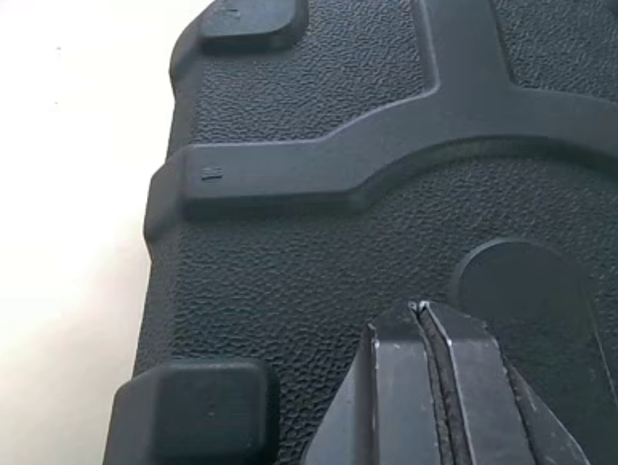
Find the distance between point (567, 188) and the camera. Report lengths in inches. 4.4in.
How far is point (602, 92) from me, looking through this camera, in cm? 12.4cm.
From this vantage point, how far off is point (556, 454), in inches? 2.4in.
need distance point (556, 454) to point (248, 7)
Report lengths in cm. 12.0cm.
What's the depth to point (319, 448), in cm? 6.6cm.
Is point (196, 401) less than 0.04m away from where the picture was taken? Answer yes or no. No.
